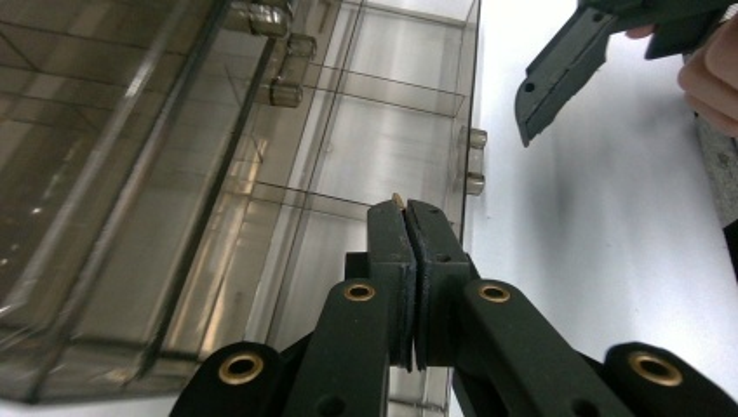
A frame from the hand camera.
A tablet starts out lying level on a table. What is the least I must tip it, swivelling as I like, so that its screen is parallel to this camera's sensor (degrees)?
Approx. 24 degrees
